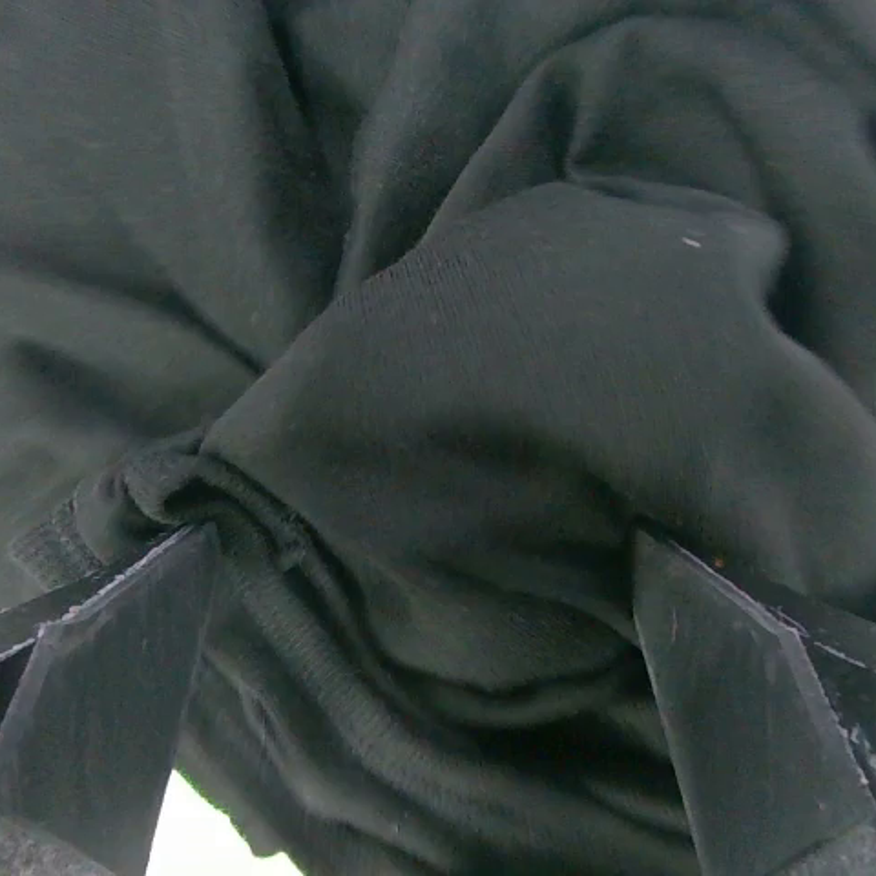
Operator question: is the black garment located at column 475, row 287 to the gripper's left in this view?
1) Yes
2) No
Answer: 2)
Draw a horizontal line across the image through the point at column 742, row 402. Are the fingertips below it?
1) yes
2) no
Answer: 1)
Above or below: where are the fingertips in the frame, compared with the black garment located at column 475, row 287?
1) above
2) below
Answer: 2)
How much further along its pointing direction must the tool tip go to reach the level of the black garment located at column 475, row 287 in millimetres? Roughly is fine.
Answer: 17 mm
